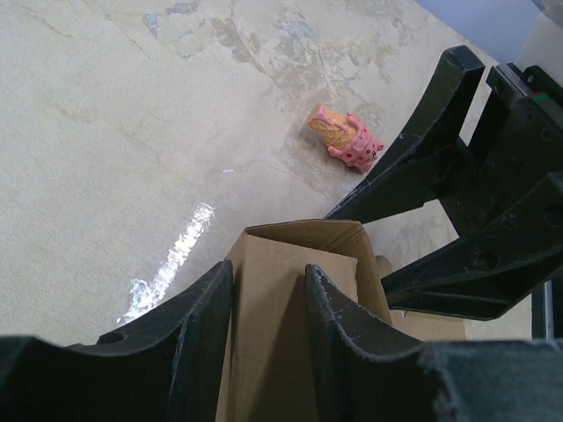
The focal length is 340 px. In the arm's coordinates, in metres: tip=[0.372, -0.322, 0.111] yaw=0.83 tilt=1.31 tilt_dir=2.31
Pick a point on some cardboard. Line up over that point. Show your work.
Cardboard: at (339, 240)
Where the gripper would land: (268, 270)
Gap right in the image ≈ 0.040 m
Gap up in the image ≈ 0.022 m
Image right, in the arm's axes = (cos(yaw), sin(yaw)) = (cos(0.83), sin(0.83)) = (0.675, 0.738)
Image up, in the arm's axes = (-sin(yaw), cos(yaw)) = (-0.738, 0.675)
Move = gap right × image right + gap up × image up = 0.040 × (0.675, 0.738) + 0.022 × (-0.738, 0.675) = (0.011, 0.044) m
New position = tip + move = (0.372, -0.322) + (0.011, 0.044) = (0.383, -0.278) m
Distance to move = √(0.011² + 0.044²) = 0.045 m
Already lined up (within 0.02 m)? 0.045 ≥ 0.02, so no
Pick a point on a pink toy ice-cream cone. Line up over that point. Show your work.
Pink toy ice-cream cone: at (342, 137)
Where the gripper would land: (268, 270)
Gap right in the image ≈ 0.083 m
Gap up in the image ≈ 0.144 m
Image right, in the arm's axes = (cos(yaw), sin(yaw)) = (cos(0.83), sin(0.83)) = (0.675, 0.738)
Image up, in the arm's axes = (-sin(yaw), cos(yaw)) = (-0.738, 0.675)
Move = gap right × image right + gap up × image up = 0.083 × (0.675, 0.738) + 0.144 × (-0.738, 0.675) = (-0.050, 0.158) m
New position = tip + move = (0.372, -0.322) + (-0.050, 0.158) = (0.322, -0.164) m
Distance to move = √((-0.050)² + 0.158²) = 0.166 m
Already lined up (within 0.02 m)? 0.166 ≥ 0.02, so no
